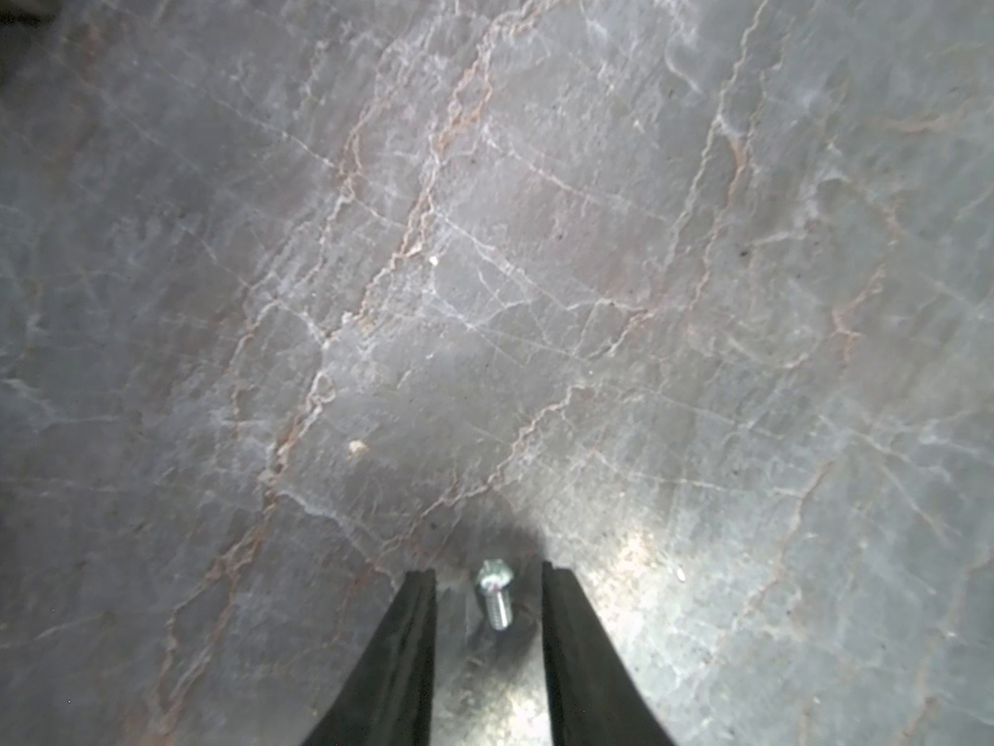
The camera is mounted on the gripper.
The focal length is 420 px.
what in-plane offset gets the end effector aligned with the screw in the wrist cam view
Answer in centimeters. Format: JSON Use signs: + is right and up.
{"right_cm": 0.3, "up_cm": 0.1}
